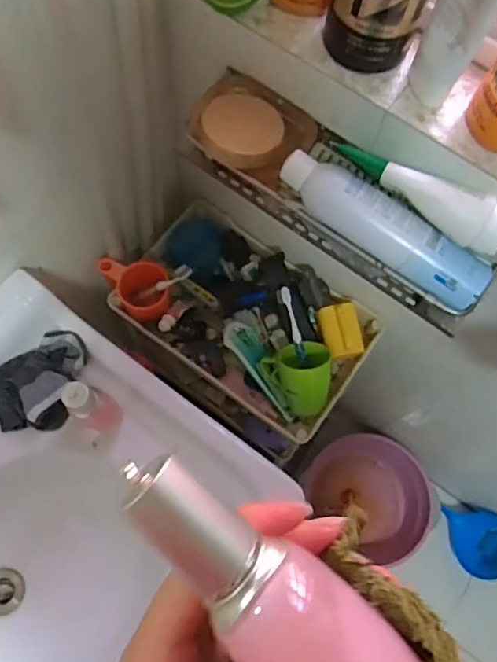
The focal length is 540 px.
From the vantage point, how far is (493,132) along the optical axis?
52.4 cm

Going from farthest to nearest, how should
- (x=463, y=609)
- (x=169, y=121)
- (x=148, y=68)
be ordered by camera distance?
(x=463, y=609) → (x=169, y=121) → (x=148, y=68)

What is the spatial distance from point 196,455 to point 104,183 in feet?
1.279

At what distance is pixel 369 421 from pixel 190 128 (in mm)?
963

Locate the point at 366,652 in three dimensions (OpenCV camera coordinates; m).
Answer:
(0.037, 0.100, 0.170)

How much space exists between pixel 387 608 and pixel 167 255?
841mm

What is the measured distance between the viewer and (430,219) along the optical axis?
54.6 cm

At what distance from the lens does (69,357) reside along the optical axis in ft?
2.402

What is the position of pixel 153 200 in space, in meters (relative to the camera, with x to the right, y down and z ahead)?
(-0.155, -0.213, 0.886)

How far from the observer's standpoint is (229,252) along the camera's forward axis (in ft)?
3.201

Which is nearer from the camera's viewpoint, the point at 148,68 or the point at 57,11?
the point at 57,11

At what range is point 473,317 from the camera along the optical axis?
73.7 cm

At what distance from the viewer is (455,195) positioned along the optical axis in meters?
0.531

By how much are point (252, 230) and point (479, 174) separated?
1.622 ft

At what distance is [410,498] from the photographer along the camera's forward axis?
1455 millimetres

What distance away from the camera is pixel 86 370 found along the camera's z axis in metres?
0.731

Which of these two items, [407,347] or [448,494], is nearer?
[407,347]

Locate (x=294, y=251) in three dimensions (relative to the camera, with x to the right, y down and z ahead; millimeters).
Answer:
(82, -141, 968)

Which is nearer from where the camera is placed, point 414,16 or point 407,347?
point 414,16

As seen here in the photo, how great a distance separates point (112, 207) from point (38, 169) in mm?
182

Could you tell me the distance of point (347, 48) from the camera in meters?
0.541

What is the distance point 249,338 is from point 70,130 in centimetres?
43.5

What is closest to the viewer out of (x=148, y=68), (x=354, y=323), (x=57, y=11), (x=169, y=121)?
(x=57, y=11)
